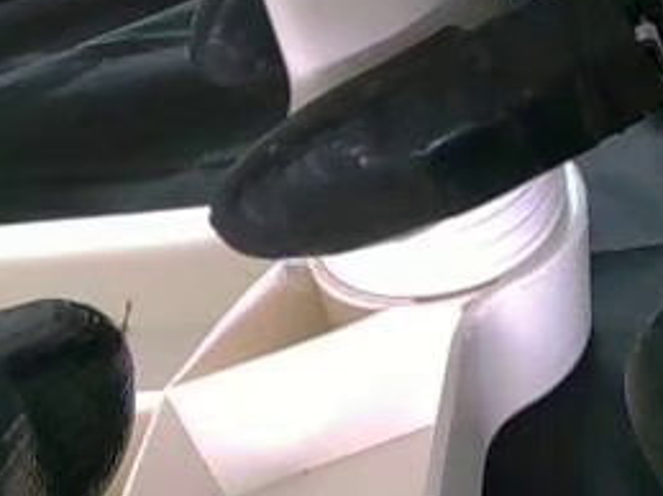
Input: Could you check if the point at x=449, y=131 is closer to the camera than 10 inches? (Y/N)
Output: Y
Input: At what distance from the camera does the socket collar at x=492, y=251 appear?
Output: The depth is 182 millimeters.
